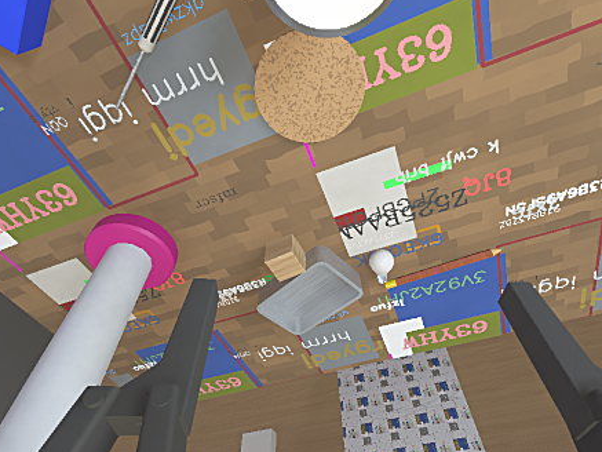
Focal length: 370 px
[request] depth from camera for the block located at (285, 258)
[reply] about 35.9 cm
[request] Is it the coaster located at (309, 86) or the tray located at (310, 292) that's farther from the camera?
[reply] the tray
[request] Between the pencil located at (442, 268) and the box located at (0, 4), how far is it?
[reply] about 42.5 cm
[request] Distance, the screwdriver located at (157, 19) to the block located at (285, 258)?
[reply] about 21.9 cm
[request] Distance from camera: which is greater, the pencil located at (442, 268) or the box located at (0, 4)?
[reply] the pencil
[request] Now determine: the bulb located at (382, 263) or the surface at (130, 376), which is farther from the camera?
[reply] the surface at (130, 376)
[request] How much more remote from the camera is the surface at (584, 274) than the surface at (196, 109)?
[reply] about 11.6 cm
[request] camera distance: the screwdriver located at (157, 19) less than the surface at (269, 419)? True or false?
[reply] true
